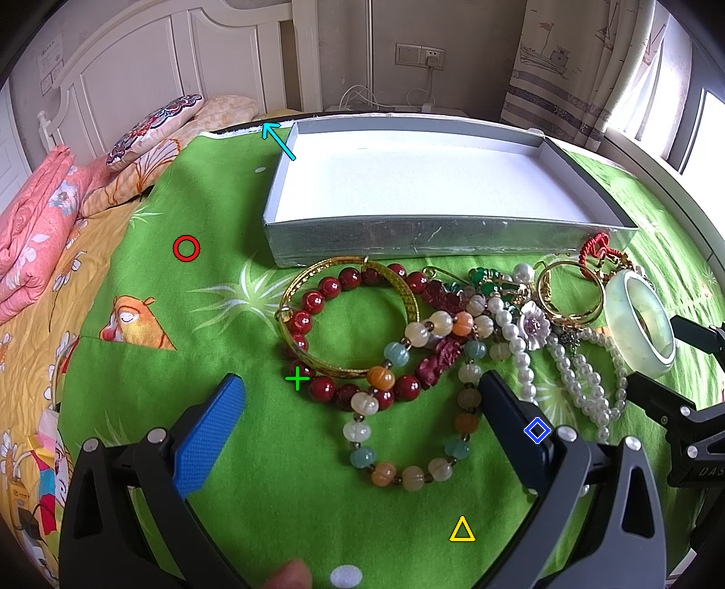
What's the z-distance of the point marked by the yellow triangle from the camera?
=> 76 mm.
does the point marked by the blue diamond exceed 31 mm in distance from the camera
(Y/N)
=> Y.
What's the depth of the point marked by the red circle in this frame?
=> 166 mm.
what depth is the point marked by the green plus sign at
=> 111 mm.
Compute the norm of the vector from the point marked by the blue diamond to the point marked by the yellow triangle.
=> 53 mm.
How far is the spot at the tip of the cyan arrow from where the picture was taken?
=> 313 mm.
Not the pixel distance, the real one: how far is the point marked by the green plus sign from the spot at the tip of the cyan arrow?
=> 354 mm.
